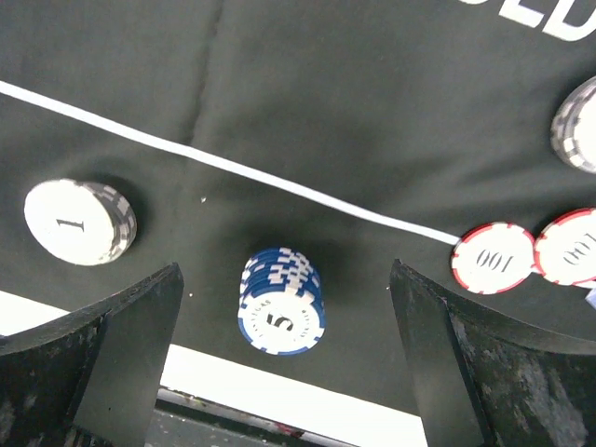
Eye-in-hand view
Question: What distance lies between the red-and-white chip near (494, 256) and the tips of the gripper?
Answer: About 10.5 cm from the red-and-white chip near (494, 256).

